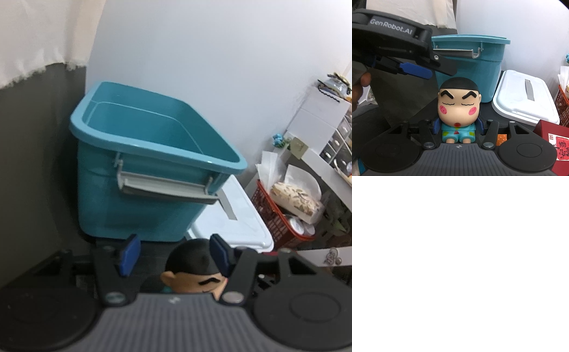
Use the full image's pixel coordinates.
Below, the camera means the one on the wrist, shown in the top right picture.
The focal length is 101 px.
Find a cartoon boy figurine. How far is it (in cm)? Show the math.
Position in the image: (459, 108)
Edge pixels: (437, 110), (479, 110)
Apparent size = 479 − 437 = 42 px
Real size ≈ 4.6 cm
Distance from the camera = focal length × real size ÷ apparent size = 101 × 4.6 ÷ 42 = 11.1 cm
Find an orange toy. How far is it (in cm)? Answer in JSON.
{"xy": [501, 138], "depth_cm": 12.2}
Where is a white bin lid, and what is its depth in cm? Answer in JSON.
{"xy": [524, 97], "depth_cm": 22.4}
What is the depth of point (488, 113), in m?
0.212
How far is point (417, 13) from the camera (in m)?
0.203
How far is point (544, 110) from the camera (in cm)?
17.6
